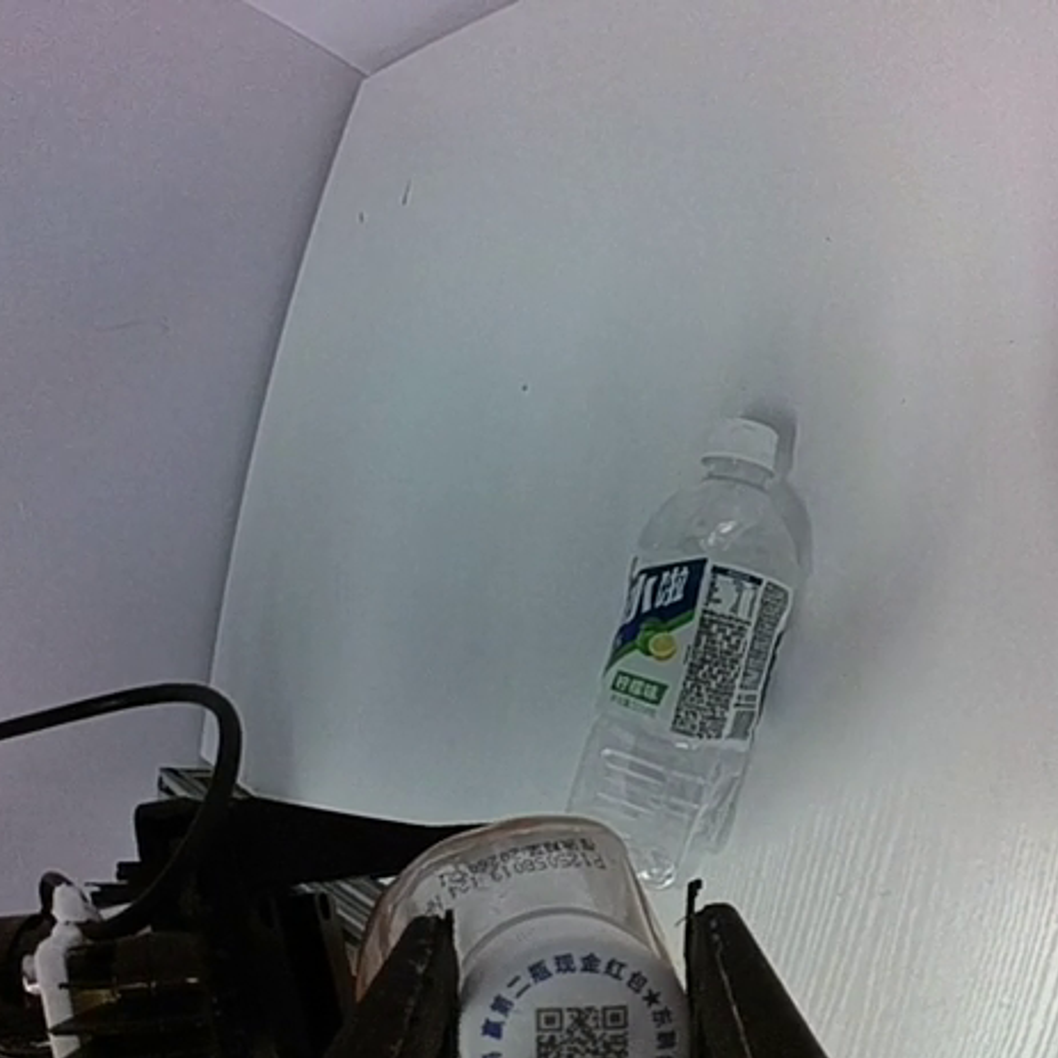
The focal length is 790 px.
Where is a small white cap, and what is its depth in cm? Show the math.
Position in the image: (739, 439)
Endpoints: (711, 436), (776, 449)
Size in pixels = sqrt((776 - 711)^2 + (449 - 436)^2) = 66 px
Real size: about 2.9 cm
Distance from the camera = focal length * real size / size in pixels = 790 * 2.9 / 66 = 34.7 cm
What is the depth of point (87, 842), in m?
0.588
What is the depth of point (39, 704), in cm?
55.6
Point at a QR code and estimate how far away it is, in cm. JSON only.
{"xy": [581, 1038], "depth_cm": 8.0}
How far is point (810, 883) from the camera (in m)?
0.311
